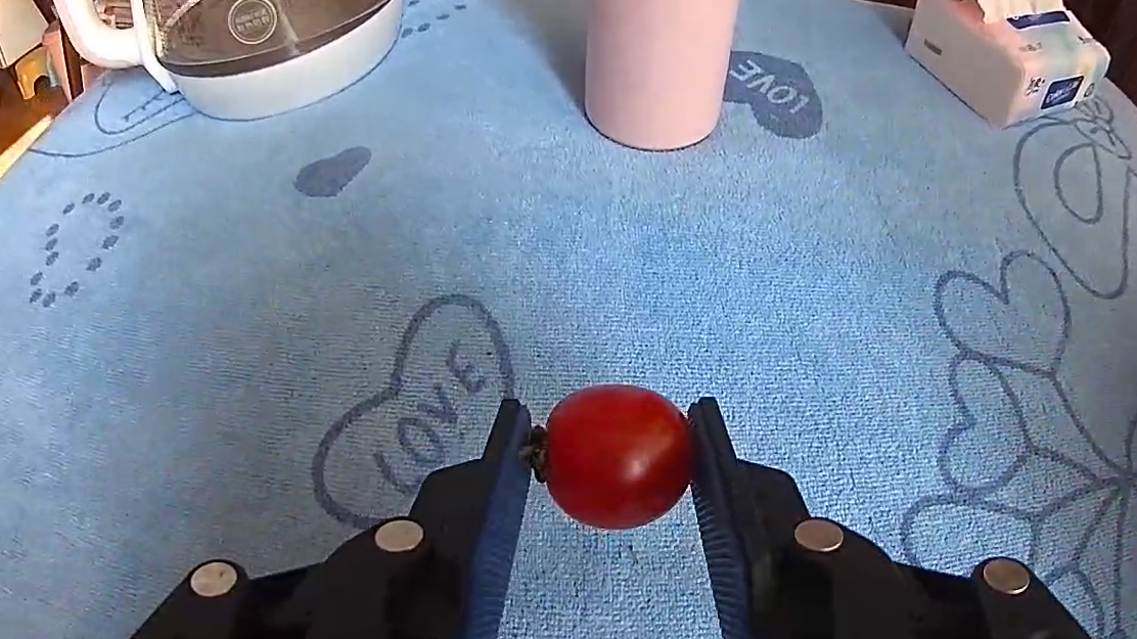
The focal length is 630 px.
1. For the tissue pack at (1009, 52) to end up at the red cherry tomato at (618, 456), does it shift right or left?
Left
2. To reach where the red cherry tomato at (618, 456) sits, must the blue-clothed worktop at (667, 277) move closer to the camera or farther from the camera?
Closer
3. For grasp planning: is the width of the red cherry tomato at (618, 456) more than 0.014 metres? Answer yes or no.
Yes
